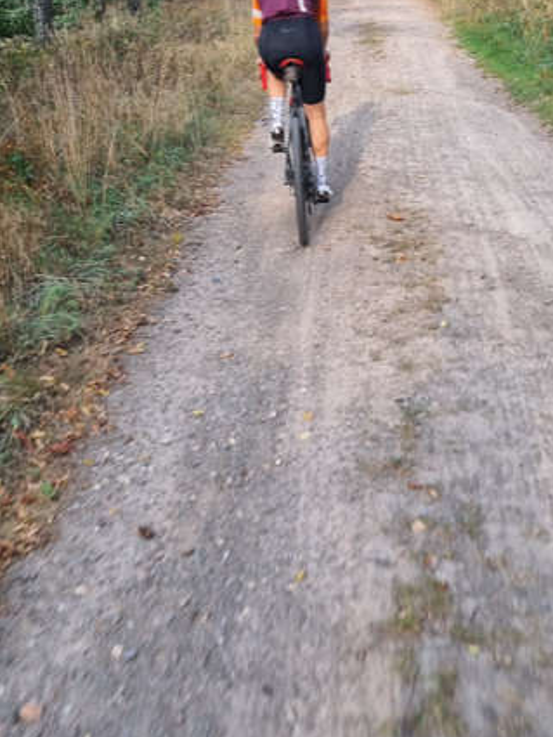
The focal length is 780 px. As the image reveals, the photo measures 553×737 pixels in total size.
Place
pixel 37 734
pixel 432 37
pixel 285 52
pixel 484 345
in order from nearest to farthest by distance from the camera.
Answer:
pixel 37 734 < pixel 484 345 < pixel 285 52 < pixel 432 37

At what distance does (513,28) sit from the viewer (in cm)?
1330

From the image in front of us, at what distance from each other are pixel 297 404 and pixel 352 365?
47cm

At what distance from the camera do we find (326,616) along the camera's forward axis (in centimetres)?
285

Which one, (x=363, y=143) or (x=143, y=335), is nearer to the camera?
(x=143, y=335)

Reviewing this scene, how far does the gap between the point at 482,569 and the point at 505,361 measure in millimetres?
1566

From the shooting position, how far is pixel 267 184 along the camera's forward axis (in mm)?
7561

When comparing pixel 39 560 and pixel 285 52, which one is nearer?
pixel 39 560

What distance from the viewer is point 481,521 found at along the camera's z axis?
321cm

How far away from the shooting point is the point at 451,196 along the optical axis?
21.9 ft

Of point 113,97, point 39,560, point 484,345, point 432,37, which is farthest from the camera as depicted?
point 432,37

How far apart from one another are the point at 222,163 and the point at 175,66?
10.5ft

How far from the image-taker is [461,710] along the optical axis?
2.48 meters

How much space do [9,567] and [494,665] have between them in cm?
188

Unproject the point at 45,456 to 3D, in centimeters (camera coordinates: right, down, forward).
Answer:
(-114, 43, 382)

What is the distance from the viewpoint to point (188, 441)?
3893mm

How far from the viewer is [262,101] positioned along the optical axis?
36.7ft

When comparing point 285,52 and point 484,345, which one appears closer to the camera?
point 484,345

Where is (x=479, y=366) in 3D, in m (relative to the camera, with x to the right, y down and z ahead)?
(1.08, -0.02, 4.23)

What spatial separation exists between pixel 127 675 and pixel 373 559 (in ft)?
3.27

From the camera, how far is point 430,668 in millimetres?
2623

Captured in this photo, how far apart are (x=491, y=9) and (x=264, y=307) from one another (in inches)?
513

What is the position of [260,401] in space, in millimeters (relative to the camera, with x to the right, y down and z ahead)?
(-87, 166, 4144)
